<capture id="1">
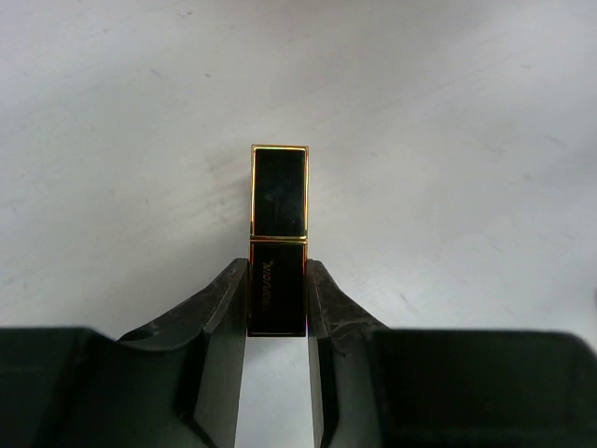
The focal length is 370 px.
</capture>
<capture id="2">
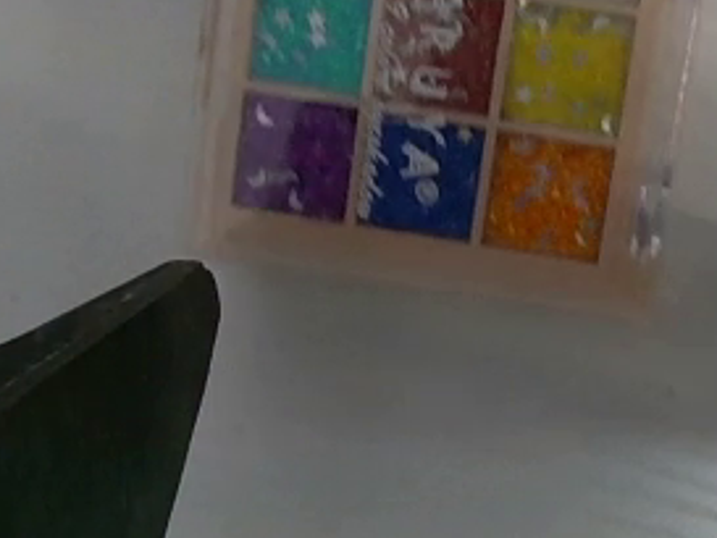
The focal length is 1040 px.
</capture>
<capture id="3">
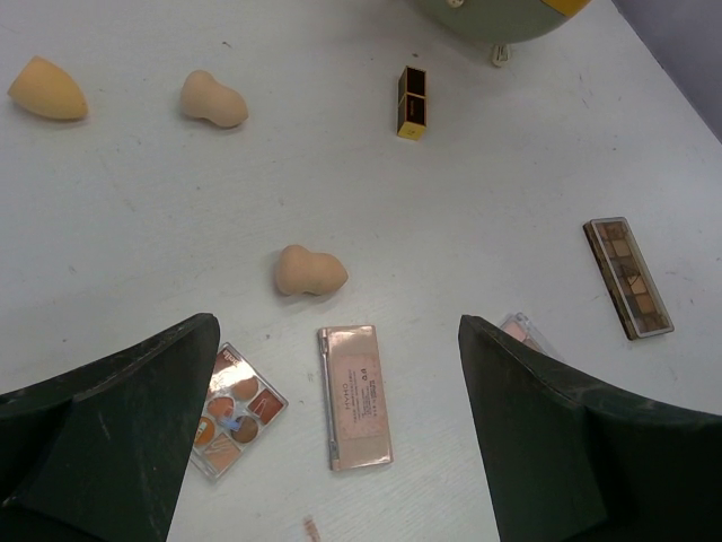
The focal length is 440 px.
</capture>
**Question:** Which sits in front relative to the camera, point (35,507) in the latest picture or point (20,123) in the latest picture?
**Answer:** point (35,507) in the latest picture

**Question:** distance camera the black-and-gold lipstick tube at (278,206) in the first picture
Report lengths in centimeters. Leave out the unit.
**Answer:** 13.7

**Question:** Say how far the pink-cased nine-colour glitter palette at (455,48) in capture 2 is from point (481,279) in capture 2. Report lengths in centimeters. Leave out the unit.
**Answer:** 3.5

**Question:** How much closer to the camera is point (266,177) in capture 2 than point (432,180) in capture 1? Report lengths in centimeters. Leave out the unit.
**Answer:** 4.9

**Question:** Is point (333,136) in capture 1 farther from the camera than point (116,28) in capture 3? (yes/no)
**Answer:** No.

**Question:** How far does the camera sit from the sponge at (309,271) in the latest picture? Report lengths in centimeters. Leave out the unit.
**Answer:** 33.5

